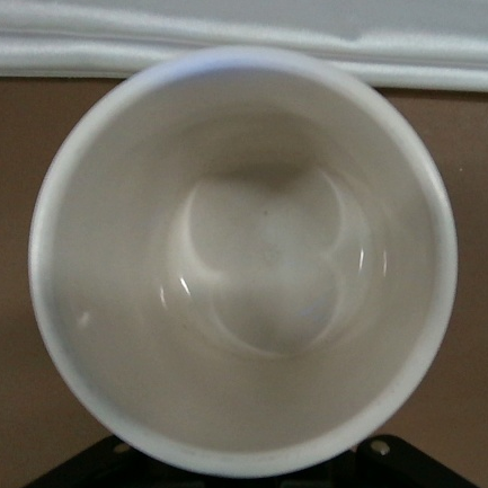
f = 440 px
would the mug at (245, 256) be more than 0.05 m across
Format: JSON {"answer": true}
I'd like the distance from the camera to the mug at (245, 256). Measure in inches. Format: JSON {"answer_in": 6.5}
